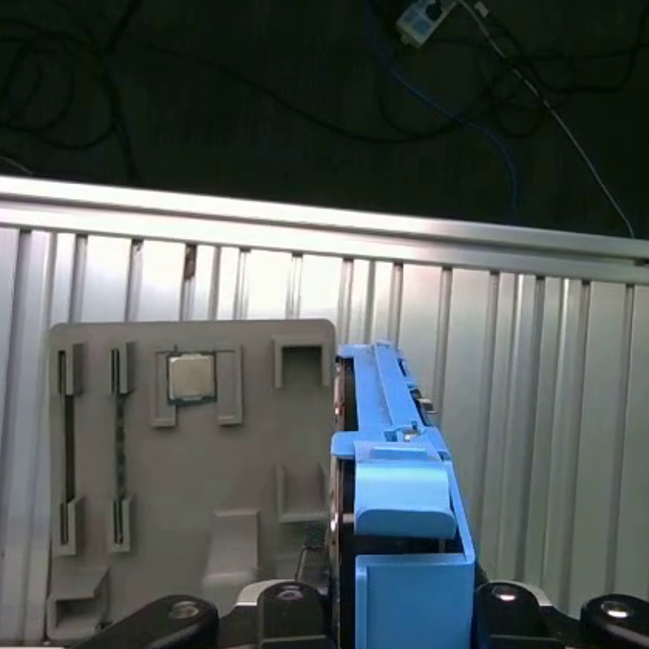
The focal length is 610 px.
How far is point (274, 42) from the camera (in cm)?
130.0
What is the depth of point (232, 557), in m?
0.36
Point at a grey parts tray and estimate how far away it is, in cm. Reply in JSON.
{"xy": [155, 478], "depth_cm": 44.6}
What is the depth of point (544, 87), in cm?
139.3
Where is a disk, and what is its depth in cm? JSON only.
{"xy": [400, 541], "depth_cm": 10.8}
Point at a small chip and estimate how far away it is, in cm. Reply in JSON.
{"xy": [187, 377], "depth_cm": 44.2}
